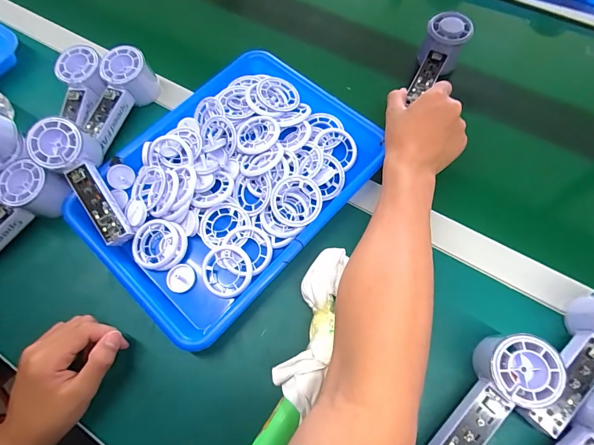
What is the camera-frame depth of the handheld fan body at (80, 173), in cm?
40.0
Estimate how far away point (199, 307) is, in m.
0.404
